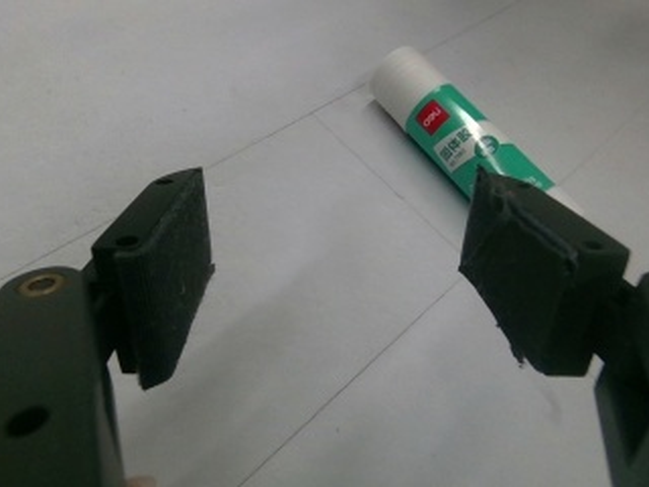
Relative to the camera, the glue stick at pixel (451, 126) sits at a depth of 16.6 centimetres.
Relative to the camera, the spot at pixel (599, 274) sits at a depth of 7.5 centimetres.
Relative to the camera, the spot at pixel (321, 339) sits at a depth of 13.9 centimetres.
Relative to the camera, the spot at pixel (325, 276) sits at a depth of 15.1 centimetres.
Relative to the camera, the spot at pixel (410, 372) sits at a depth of 13.9 centimetres.
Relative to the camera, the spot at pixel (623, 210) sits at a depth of 19.1 centimetres.
